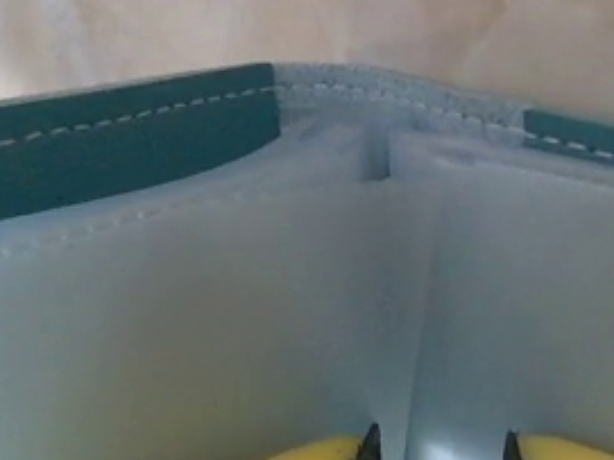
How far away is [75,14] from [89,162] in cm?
9.3

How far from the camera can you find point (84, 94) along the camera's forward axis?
0.09 metres

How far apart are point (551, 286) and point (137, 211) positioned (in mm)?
39

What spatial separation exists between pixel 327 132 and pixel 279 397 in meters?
0.03

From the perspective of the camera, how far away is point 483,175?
0.09 metres

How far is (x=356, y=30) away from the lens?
110 millimetres

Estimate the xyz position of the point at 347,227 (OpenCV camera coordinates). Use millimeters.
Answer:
(4, 0, 93)

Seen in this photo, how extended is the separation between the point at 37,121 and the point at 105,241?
0.02 meters

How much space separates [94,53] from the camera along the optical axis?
17.3 cm

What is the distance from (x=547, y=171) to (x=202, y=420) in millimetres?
40

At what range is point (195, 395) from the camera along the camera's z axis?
86 millimetres

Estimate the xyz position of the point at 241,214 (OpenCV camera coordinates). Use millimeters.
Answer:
(-6, -2, 86)

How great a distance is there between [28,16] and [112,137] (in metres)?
0.12

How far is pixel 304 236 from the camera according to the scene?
9.0 centimetres

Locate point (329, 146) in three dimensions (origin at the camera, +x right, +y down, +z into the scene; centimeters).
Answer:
(0.3, -0.9, 9.6)

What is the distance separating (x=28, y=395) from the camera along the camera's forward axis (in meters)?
0.08

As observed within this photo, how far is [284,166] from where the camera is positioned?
91 mm

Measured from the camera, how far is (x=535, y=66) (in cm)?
8.8
